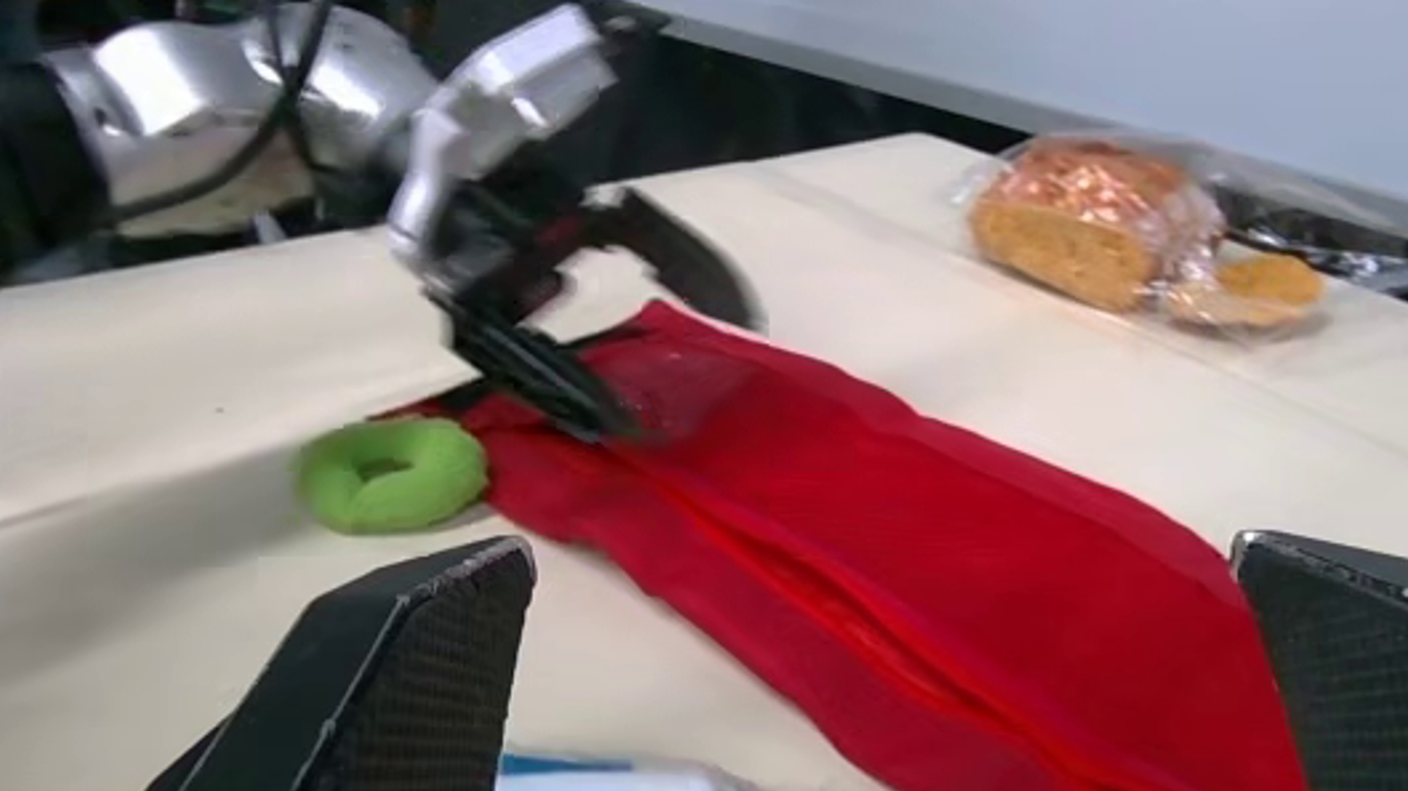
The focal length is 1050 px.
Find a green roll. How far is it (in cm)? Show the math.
Location: (381, 475)
Edges: (298, 487), (486, 466)
Apparent span = √((486 − 298)² + (487 − 466)²) = 189 px
Physical span ≈ 7.3 cm
Distance from the camera = focal length × physical span / apparent span = 1050 × 7.3 / 189 = 40.6 cm
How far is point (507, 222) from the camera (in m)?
0.353
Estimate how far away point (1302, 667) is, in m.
0.090
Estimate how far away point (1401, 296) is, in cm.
68.9
